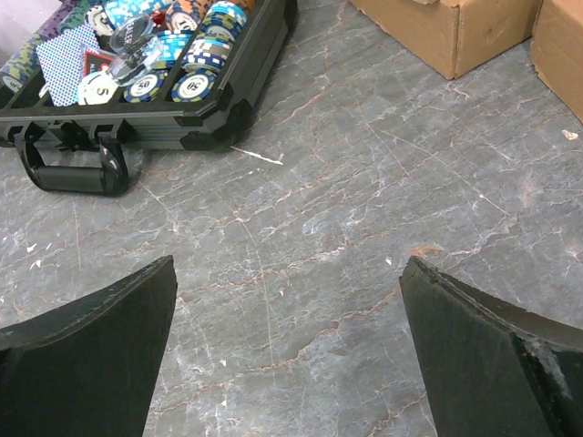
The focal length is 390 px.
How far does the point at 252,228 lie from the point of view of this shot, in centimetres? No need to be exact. 30 cm
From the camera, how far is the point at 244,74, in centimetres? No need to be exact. 33 cm
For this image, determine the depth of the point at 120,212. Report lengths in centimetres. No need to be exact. 35 cm
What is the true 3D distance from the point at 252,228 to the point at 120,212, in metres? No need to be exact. 0.14 m
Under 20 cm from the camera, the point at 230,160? no
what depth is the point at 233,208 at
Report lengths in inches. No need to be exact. 12 in
